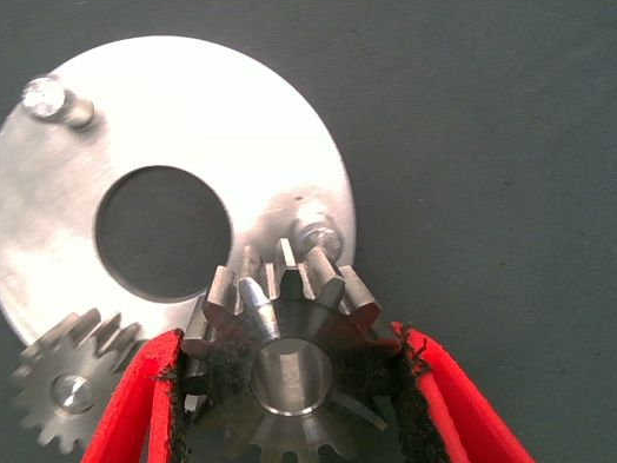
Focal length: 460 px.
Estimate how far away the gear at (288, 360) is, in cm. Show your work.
True size ~ 4.4 cm
Opposite edges: (229, 268), (351, 456)
Apparent size = sqrt((351 - 229)**2 + (456 - 268)**2) = 224 px
Distance = focal length * true size / apparent size = 460 * 4.4 / 224 = 9.0 cm
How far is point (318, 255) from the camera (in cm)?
10.0
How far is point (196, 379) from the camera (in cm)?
8.4
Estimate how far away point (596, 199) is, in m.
0.159
